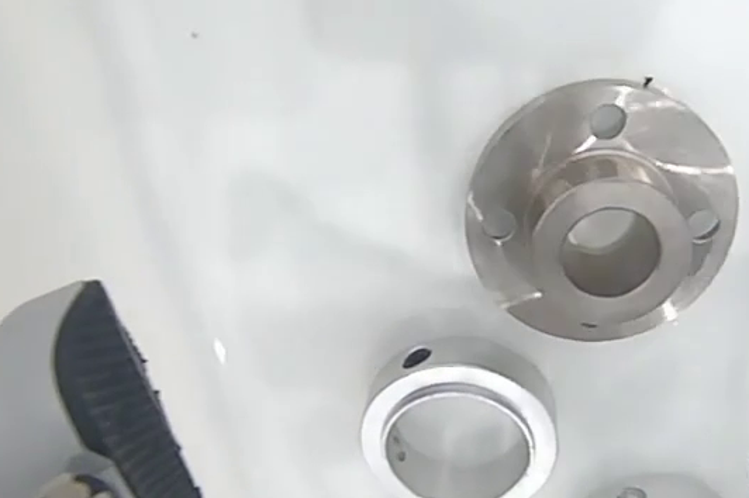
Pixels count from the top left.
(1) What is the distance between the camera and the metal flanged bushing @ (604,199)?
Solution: Estimated at 130 mm.
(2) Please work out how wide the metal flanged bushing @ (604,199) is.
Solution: I'd say 54 mm.
